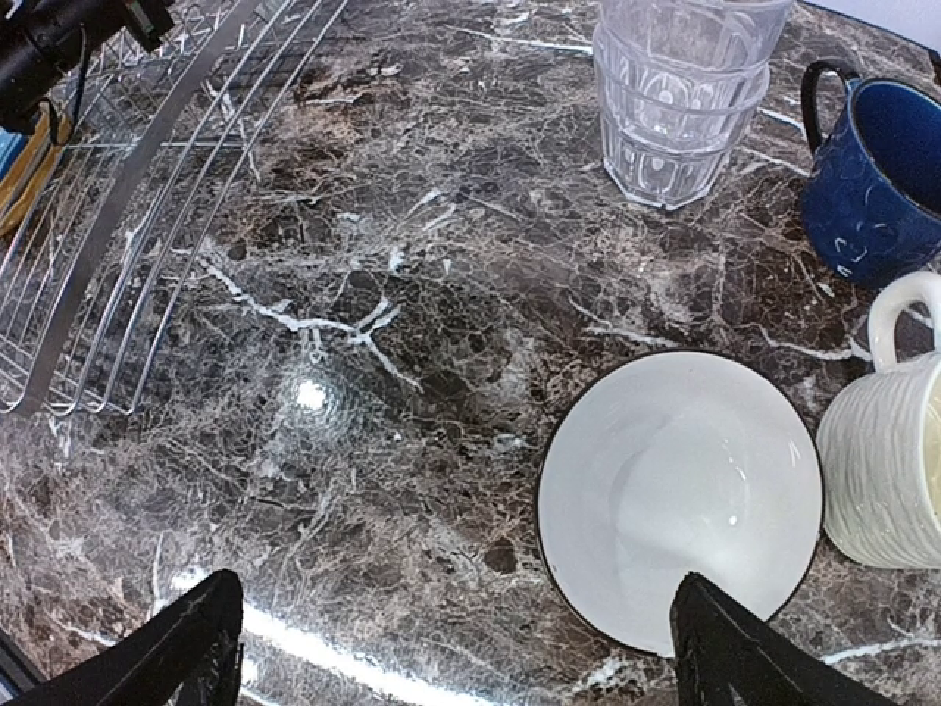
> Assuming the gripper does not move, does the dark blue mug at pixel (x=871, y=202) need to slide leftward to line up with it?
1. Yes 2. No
1
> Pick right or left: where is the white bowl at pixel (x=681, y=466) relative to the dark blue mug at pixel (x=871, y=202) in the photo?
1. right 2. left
2
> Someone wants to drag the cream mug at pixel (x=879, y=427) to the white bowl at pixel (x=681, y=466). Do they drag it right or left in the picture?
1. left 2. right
1
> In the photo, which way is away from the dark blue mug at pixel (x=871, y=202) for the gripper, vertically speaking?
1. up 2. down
2
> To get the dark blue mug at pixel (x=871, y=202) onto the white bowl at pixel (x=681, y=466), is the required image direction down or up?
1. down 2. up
1
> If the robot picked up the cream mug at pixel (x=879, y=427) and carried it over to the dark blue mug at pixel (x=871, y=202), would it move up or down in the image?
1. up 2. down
1
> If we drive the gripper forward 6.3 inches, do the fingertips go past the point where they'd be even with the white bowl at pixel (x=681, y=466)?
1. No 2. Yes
2
